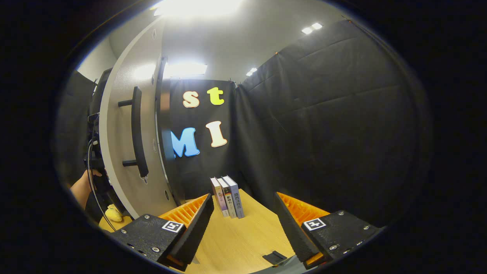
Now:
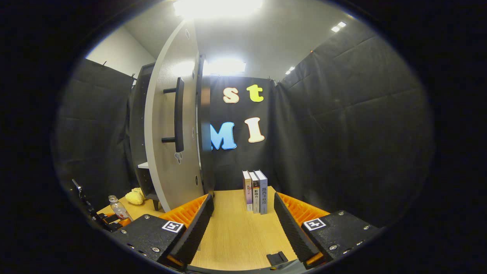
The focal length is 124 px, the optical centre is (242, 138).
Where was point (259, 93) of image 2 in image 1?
[220, 96]
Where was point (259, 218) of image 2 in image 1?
[239, 222]
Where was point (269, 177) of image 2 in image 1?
[238, 181]
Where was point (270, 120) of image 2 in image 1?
[232, 123]
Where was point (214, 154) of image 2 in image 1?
[178, 162]
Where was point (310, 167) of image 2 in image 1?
[277, 166]
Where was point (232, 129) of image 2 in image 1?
[193, 135]
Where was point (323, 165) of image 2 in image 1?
[290, 163]
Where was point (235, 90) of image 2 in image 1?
[195, 94]
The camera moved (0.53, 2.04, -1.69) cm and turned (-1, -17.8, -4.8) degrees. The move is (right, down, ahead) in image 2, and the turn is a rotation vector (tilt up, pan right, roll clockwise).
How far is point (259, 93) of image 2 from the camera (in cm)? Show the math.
In image 1: (220, 96)
Lens distortion: too large to triangulate
Estimated depth: about 136.6 cm
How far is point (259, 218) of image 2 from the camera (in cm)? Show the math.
In image 1: (239, 222)
Lens distortion: too large to triangulate
Estimated depth: about 52.0 cm
